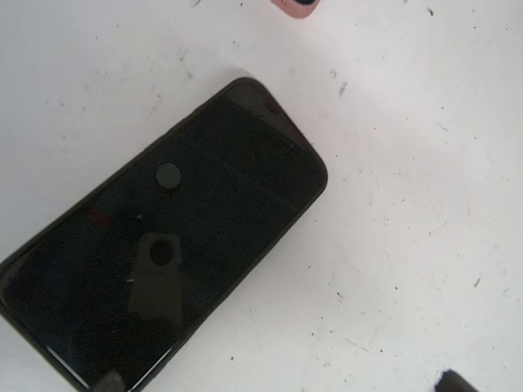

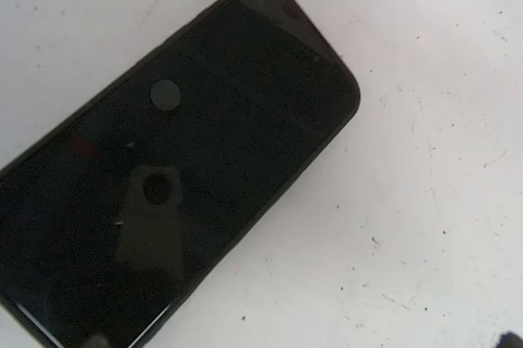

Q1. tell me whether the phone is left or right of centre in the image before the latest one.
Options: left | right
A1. left

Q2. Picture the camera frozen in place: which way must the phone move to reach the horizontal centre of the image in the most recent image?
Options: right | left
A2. right

